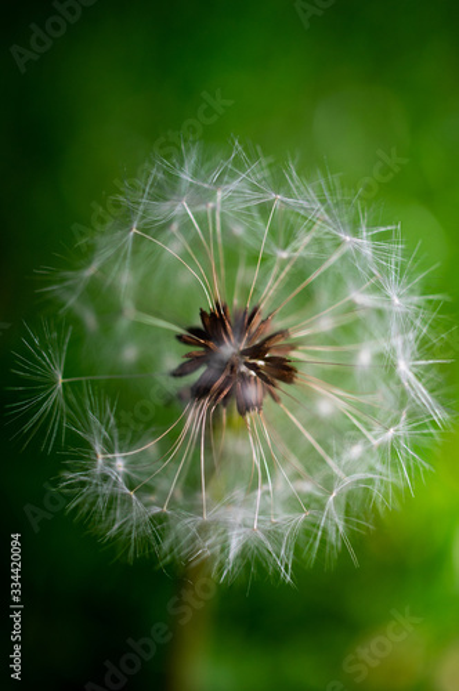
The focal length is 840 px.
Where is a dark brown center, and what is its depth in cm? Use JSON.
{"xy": [237, 358], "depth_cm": 8.7}
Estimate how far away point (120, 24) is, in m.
0.122
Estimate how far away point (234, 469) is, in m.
0.099
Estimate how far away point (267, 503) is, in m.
0.096
